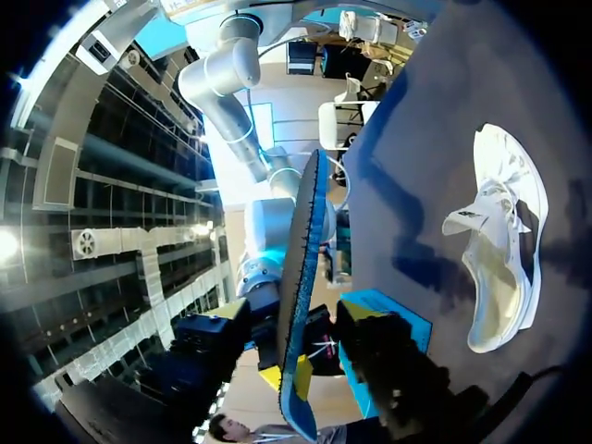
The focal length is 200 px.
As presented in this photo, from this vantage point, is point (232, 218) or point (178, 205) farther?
point (178, 205)

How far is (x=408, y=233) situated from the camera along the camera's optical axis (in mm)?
462

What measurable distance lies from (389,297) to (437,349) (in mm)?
278

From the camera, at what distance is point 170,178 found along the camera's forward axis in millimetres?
3912

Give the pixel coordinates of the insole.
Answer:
[302, 268]

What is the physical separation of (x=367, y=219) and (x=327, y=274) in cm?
121.2

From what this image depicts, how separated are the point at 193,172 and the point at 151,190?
67.12 inches

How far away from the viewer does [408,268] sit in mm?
460

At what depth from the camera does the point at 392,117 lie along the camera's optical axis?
45.4 centimetres

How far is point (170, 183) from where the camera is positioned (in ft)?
13.729

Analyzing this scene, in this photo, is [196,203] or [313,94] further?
[196,203]

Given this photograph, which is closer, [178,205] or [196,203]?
[178,205]

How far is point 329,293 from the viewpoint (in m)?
2.583

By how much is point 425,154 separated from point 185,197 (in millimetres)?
5572

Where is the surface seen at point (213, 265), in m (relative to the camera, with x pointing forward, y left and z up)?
(5.828, 2.588, -1.259)

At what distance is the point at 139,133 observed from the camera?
2.936 m

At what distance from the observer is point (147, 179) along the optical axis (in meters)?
3.475

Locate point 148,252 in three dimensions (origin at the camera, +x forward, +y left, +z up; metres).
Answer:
(3.246, 3.042, -0.550)
